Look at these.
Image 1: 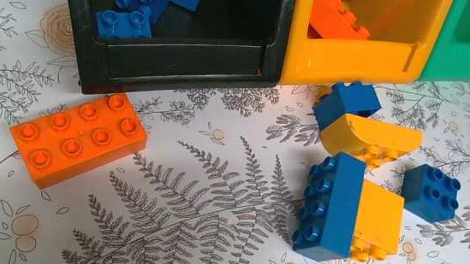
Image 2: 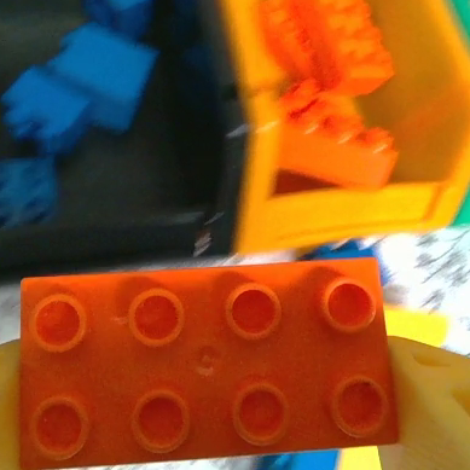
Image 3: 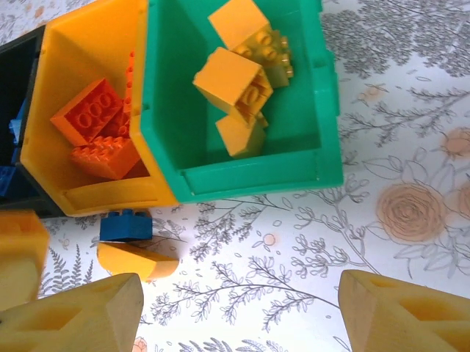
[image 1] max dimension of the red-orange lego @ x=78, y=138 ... 6.3 cm
